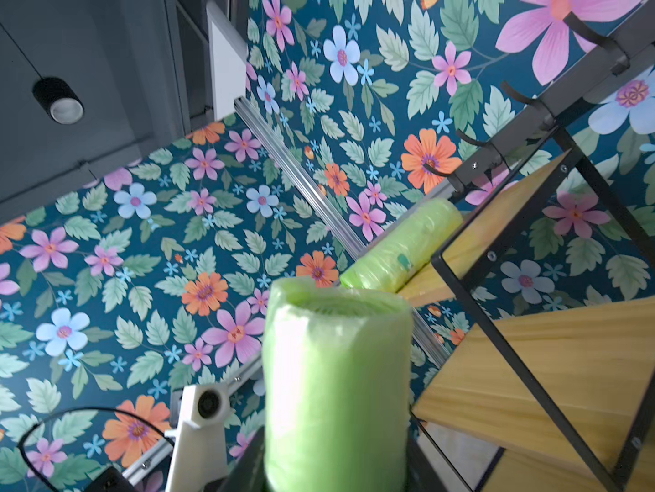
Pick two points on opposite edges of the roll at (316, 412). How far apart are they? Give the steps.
True size ~ 3.5 cm
Opposite edges: (265, 411), (409, 416)
Size in pixels = sqrt((409 - 265)**2 + (416 - 411)**2) = 144 px
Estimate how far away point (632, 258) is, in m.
0.423
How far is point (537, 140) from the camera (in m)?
0.426
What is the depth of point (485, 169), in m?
0.456
